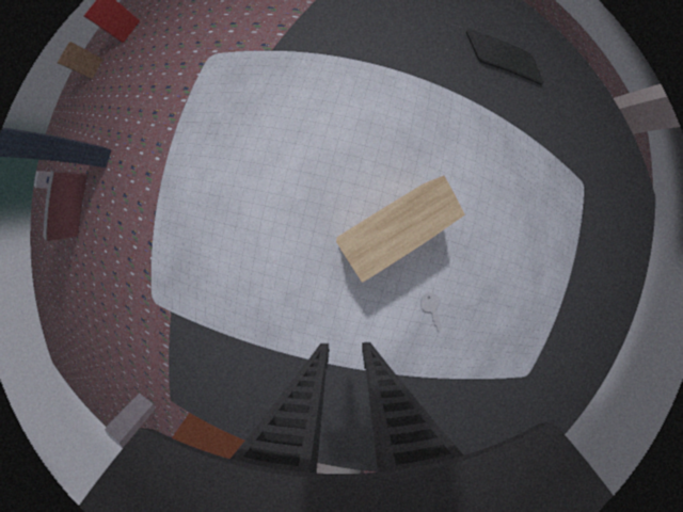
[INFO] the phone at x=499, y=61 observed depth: 17 cm
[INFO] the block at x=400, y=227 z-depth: 17 cm
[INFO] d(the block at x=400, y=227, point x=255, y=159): 16 cm
